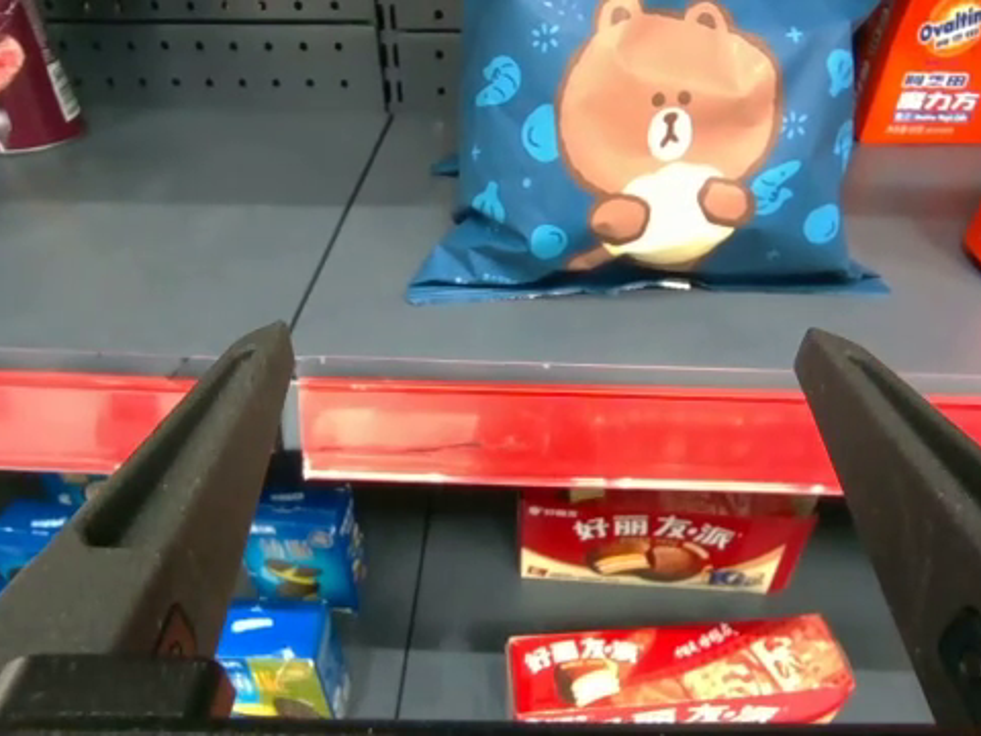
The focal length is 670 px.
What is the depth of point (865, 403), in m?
0.10
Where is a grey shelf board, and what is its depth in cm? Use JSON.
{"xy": [485, 606], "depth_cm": 56.0}
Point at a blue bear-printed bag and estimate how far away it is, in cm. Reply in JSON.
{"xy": [657, 135], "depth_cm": 24.8}
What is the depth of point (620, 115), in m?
0.25
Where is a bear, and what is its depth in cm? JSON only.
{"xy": [671, 88], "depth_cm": 24.4}
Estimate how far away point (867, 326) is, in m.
0.27
